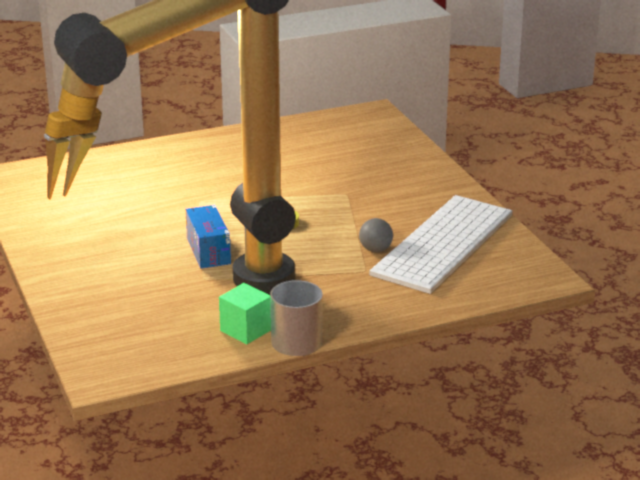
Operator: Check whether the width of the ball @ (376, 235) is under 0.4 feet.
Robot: Yes
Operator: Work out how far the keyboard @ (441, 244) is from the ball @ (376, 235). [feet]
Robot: It's about 0.4 feet.
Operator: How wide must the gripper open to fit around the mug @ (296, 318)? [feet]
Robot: Somewhere near 0.3 feet.
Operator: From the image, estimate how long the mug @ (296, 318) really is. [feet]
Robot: Somewhere around 0.4 feet.
